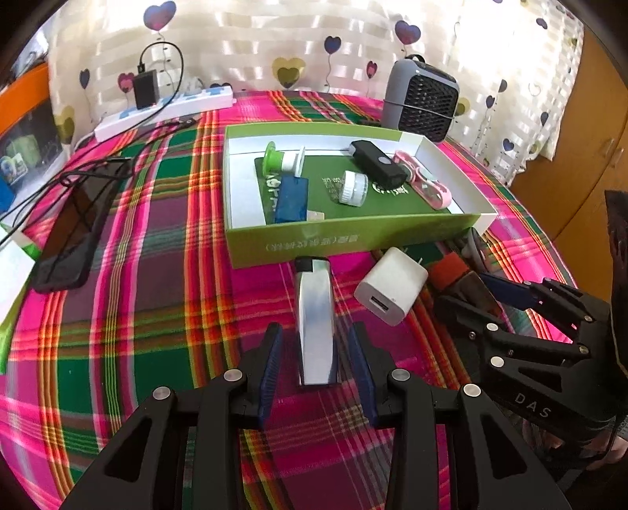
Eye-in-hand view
[request] Ranking the surface at [395, 411] and the surface at [348, 406] by distance from the camera, which comes out farther?
[reply] the surface at [348, 406]
[request] Along the viewing direction, how far away is the surface at [266, 228]?
[reply] 12.5 cm
[request] How far from the surface at [395, 411] is the surface at [400, 102]?
[reply] 33.8 cm
[request] How far is the surface at [143, 282] from where the picture was taken?
[reply] 13.0 cm
